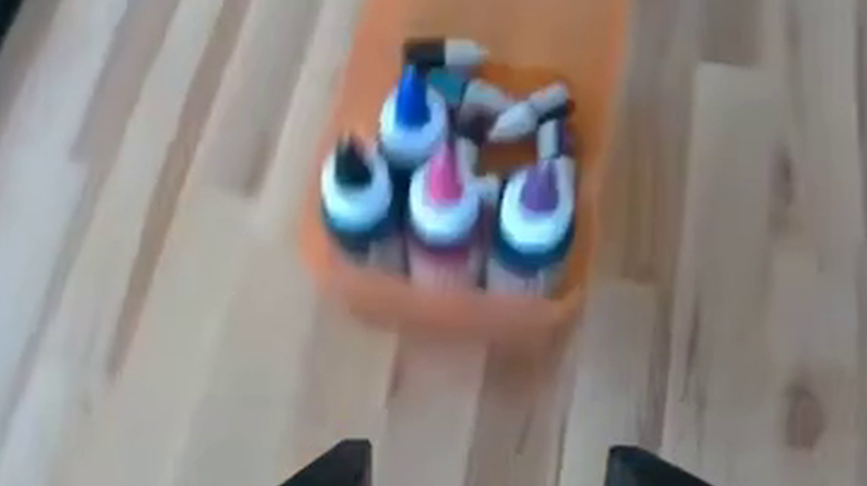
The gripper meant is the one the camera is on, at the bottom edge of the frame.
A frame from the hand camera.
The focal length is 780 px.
1. How should I move, left or right, to get my gripper in line with the orange tray @ (583, 20)? Answer in a sentence.
I'd say right.
2. How much further along its pointing direction must the tool tip go to reach the level of the orange tray @ (583, 20), in cm? Tell me briefly.
About 39.6cm along the axis.
